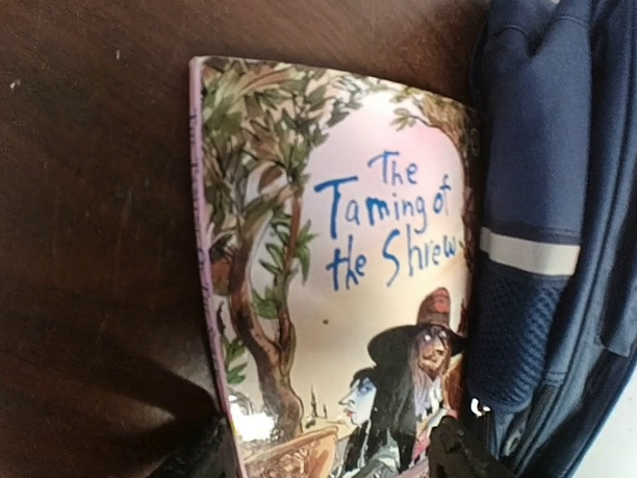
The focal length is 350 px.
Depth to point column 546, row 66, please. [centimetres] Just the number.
9.0
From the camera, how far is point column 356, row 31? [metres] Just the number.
0.105
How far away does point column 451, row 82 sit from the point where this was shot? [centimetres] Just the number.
13.7
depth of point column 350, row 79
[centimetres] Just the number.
10.0
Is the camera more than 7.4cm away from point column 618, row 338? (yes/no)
Yes
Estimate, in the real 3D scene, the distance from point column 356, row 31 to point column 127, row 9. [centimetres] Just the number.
7.3
